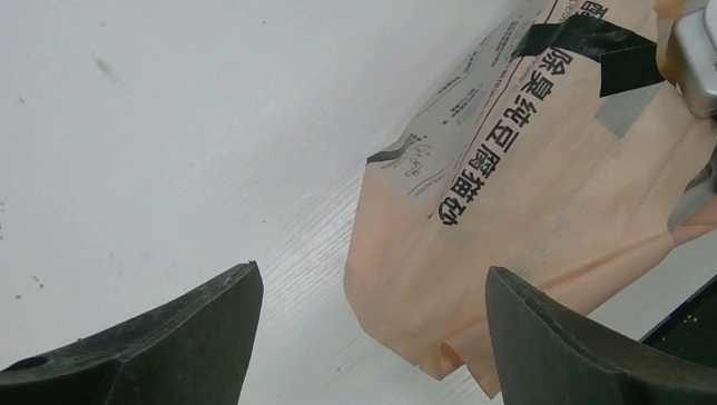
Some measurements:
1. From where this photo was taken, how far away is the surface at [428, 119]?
0.290 m.
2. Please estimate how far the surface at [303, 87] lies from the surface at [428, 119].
0.131 m.
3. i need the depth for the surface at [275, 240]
0.371 m.
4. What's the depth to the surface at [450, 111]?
0.281 m.
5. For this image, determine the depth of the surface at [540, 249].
0.191 m.
